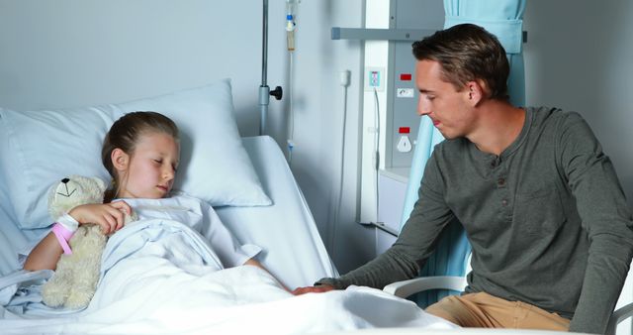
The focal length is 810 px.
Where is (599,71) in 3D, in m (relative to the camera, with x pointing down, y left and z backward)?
(-0.41, -1.22, -3.51)

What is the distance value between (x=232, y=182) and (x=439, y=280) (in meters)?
0.70

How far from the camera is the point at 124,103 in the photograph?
2.50 meters

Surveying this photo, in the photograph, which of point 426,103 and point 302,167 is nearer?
point 426,103

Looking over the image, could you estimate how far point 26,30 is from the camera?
8.64 feet

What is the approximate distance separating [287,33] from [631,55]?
1.57m

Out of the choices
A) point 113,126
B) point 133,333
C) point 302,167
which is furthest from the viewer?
point 302,167

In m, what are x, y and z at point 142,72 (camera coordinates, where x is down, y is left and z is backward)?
(-0.33, 0.60, -2.82)

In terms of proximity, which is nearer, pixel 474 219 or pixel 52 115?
pixel 474 219

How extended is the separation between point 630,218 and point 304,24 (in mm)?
1647

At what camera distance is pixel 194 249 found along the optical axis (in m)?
2.06

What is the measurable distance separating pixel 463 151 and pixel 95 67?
1358mm

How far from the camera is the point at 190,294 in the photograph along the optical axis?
66.0 inches

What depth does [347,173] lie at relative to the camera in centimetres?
321

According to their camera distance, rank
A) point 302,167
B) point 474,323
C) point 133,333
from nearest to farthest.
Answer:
1. point 133,333
2. point 474,323
3. point 302,167

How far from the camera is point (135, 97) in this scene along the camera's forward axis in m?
2.82

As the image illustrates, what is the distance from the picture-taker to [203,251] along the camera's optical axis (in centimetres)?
206

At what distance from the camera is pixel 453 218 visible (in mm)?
2146

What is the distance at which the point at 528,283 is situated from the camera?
75.8 inches

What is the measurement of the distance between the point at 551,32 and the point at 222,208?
1738 mm

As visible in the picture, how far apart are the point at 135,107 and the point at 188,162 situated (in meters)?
0.24

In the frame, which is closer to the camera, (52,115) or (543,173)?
(543,173)

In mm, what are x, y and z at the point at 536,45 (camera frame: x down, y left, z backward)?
(-514, -925, -3420)
